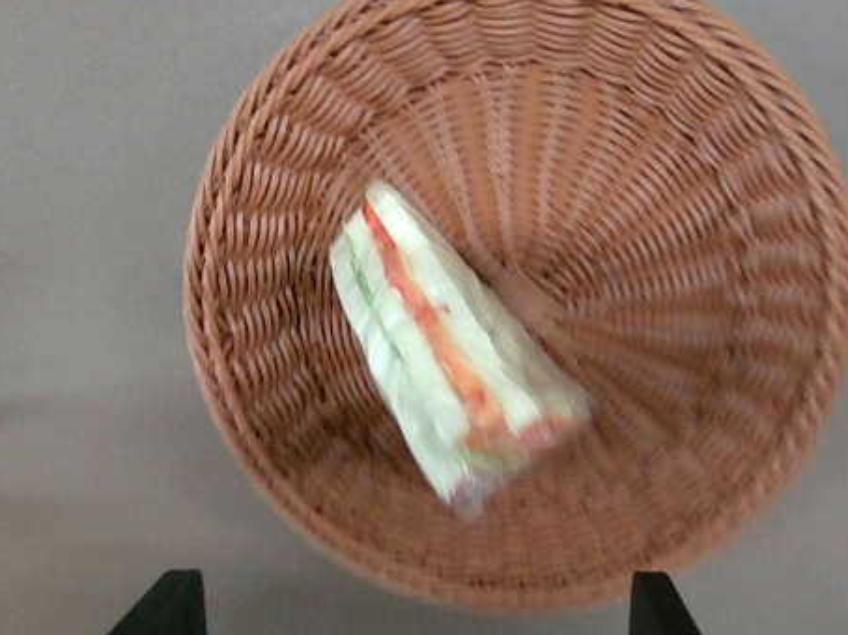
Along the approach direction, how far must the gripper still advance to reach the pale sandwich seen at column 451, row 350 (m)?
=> Estimated 0.113 m.
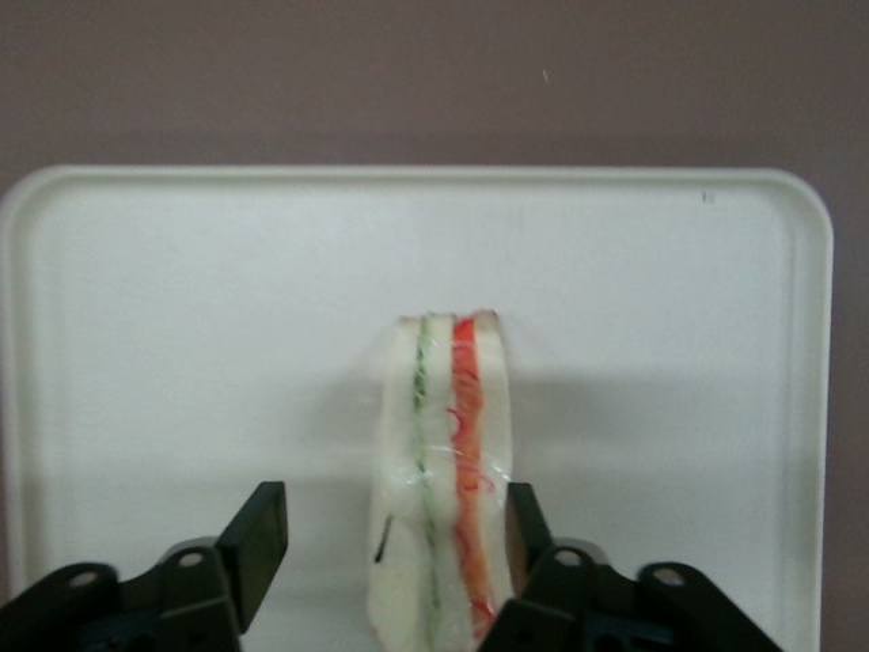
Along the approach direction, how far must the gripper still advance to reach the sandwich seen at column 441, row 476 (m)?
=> Estimated 0.042 m.
